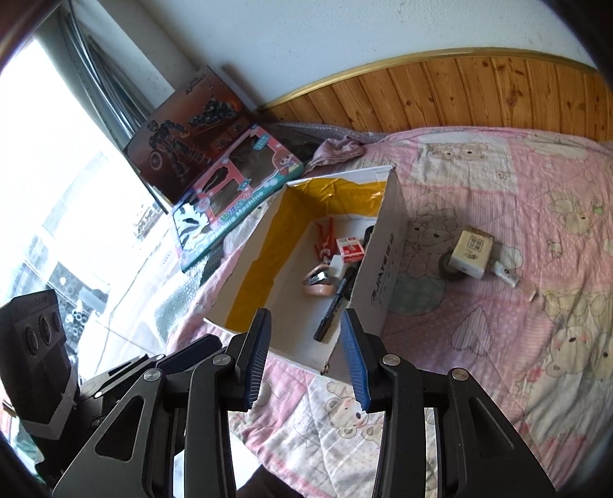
What's the depth to the spot at column 145, row 411?
[A] 70 millimetres
[B] 21 millimetres
[C] 47 millimetres
[D] 31 millimetres
C
how far away is the spot at column 381, row 144 from the camera in this shot
[A] 2370 millimetres
[B] 1207 millimetres
[C] 614 millimetres
[D] 4656 millimetres
C
Based on this photo, what's the distance between the spot at column 184, row 392 and the spot at column 459, row 285?
[A] 162 millimetres
[B] 344 millimetres
B
how far away is the spot at column 184, row 392 from the camera in this shot
[A] 63 millimetres
[B] 121 millimetres
A
Is the camera more than 200 millimetres away from the spot at column 325, row 246?
[A] No
[B] Yes
B
What's the range from the camera to the spot at column 459, row 285?
[A] 283 millimetres
[B] 484 millimetres
[C] 827 millimetres
A
In this image, which is closer: the spot at column 308, row 338 or the spot at column 203, row 157?
[A] the spot at column 308, row 338
[B] the spot at column 203, row 157
A
